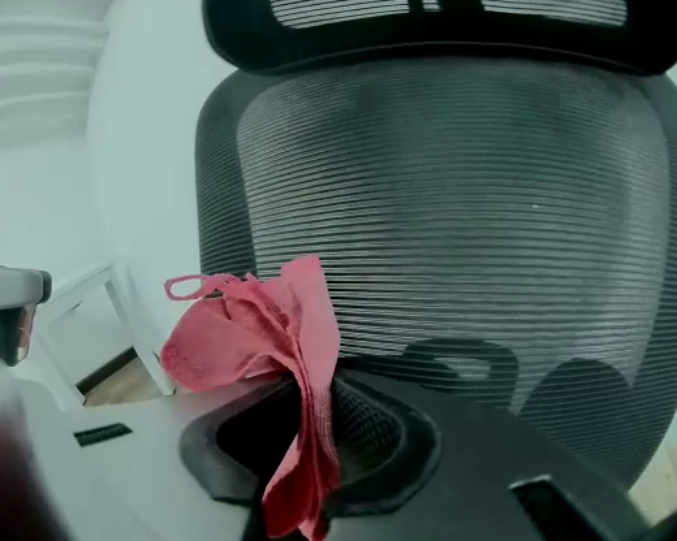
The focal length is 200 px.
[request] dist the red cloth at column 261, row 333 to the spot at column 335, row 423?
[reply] 6.1cm.
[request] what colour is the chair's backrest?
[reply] Black / dark grey
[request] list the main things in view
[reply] Cloth, gripper, mesh office chair, white wall, doorway or mirror-like frame
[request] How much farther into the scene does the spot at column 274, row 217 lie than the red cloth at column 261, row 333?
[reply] 5.6cm.
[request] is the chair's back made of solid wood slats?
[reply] No, it's a ribbed mesh back
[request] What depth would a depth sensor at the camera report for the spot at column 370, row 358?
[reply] 12.4cm.
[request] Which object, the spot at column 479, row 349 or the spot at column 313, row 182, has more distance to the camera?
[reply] The spot at column 313, row 182.
